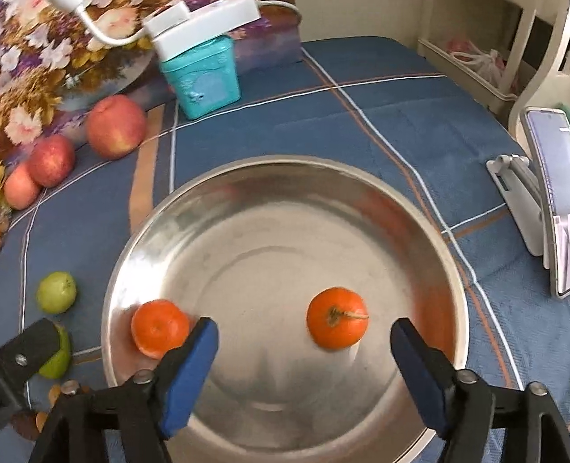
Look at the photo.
distance from camera to the metal bowl at 286,170?
Answer: about 7.8 in
How far from the camera would you say the stem at 337,318 is?
Answer: about 5.4 in
How far is the stem at 337,318 to the metal bowl at 286,170?
Answer: about 4.4 in
Depth reading at the spot at pixel 298,178?
Answer: about 7.9 in
How far does the spot at pixel 278,312 lie from the point of view of this shot?
Answer: about 6.9 in
Which one's nearer, the spot at pixel 191,64 or the spot at pixel 416,204?
Answer: the spot at pixel 416,204
